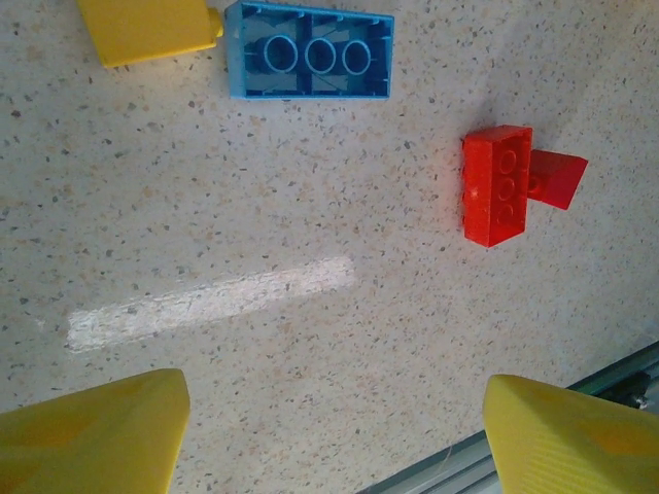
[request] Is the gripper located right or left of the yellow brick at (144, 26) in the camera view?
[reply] right
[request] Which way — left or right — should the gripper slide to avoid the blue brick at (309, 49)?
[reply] right
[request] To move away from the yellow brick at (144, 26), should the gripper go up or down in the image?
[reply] down
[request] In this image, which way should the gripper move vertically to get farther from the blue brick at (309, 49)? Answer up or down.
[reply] down
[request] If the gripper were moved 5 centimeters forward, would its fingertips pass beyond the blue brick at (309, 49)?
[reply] No
